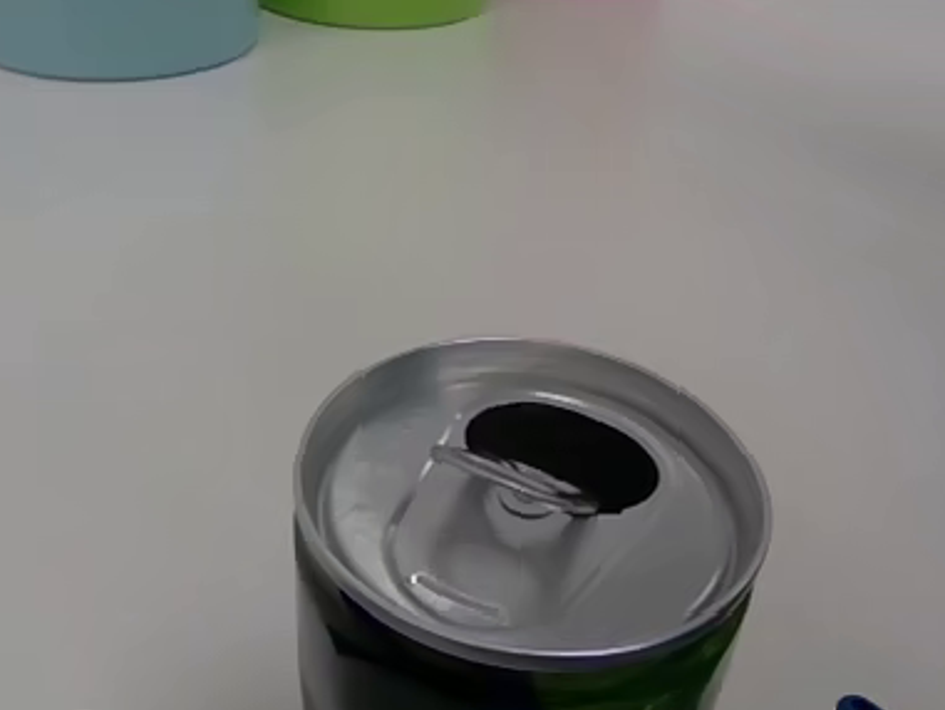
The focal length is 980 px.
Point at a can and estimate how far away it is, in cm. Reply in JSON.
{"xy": [517, 629], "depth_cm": 9.5}
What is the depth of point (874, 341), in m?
0.338
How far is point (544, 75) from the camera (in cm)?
52.3
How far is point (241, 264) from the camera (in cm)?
34.6
